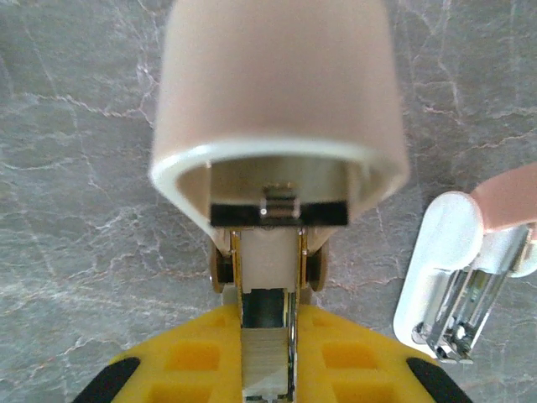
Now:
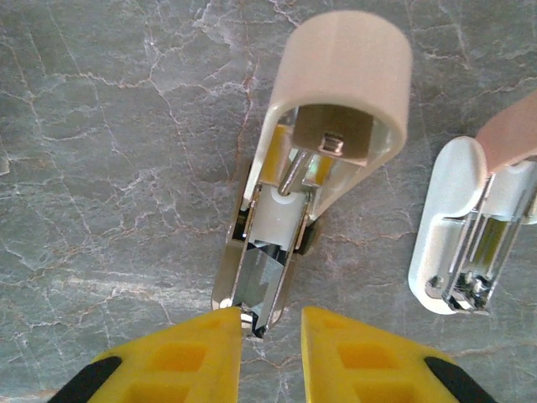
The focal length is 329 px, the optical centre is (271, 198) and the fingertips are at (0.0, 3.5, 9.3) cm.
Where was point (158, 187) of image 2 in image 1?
[140, 227]
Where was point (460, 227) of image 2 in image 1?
[447, 276]
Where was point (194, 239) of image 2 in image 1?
[177, 284]
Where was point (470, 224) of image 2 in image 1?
[458, 275]
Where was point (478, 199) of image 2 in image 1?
[474, 255]
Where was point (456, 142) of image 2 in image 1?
[449, 195]
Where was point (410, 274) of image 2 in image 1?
[396, 319]
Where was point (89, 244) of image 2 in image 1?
[52, 289]
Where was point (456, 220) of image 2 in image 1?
[444, 270]
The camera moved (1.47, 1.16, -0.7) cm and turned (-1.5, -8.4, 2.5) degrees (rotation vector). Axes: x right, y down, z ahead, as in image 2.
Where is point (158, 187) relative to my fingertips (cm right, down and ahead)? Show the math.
In image 1: (140, 227)
Lens distortion: small
Without the rotation = (140, 227) rotated by (1.5, 8.4, -2.5) degrees = (194, 222)
Parallax in x = 194 - 158 = 36 px
Pixels from centre = 194 - 271 = -77 px
Depth = (focal length * move right - pixels from centre * move ahead) / parallax = (329 * 1.47 - (-77) * (-0.7)) / 36 = (483.63 - 53.9) / 36 = 429.73 / 36 = 11.9 cm
Right of the camera = (x - centre x) * depth / focal length = (158 - 271) * 11.9 / 329 = -4.1 cm
Down from the camera = (y - centre y) * depth / focal length = (187 - 198) * 11.9 / 329 = -0.4 cm
From the fingertips = (right, down, depth) - fingertips = (-4.1, -0.4, 11.9) - (0.0, 3.5, 9.3) = (-4.1, -3.9, 2.6) cm
Is that point where the fingertips would close? no
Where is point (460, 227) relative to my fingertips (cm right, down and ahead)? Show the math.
In image 1: (447, 276)
Lens distortion: small
Without the rotation = (447, 276) rotated by (1.5, 8.4, -2.5) degrees = (517, 265)
Parallax in x = 517 - 460 = 57 px
Pixels from centre = 517 - 271 = 246 px
Depth = (focal length * move right - pixels from centre * move ahead) / parallax = (329 * 1.47 - 246 * (-0.7)) / 57 = (483.63 - (-172.2)) / 57 = 655.83 / 57 = 11.5 cm
Right of the camera = (x - centre x) * depth / focal length = (460 - 271) * 11.5 / 329 = 6.6 cm
Down from the camera = (y - centre y) * depth / focal length = (227 - 198) * 11.5 / 329 = 1.0 cm
From the fingertips = (right, down, depth) - fingertips = (6.6, 1.0, 11.5) - (0.0, 3.5, 9.3) = (6.6, -2.5, 2.2) cm
Is that point where the fingertips would close? no
